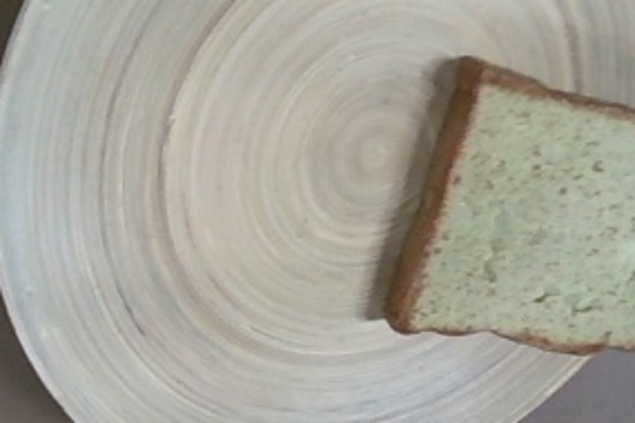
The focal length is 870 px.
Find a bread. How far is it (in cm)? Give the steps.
Location: (573, 225)
Edges: (535, 345), (609, 102)
Size in pixels = √((609 - 535)² + (345 - 102)²) = 254 px
True size ≈ 10.9 cm
Depth = focal length · true size / size in pixels = 870 · 10.9 / 254 = 37.3 cm
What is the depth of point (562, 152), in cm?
34.9
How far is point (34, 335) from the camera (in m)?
0.280
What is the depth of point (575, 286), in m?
0.376
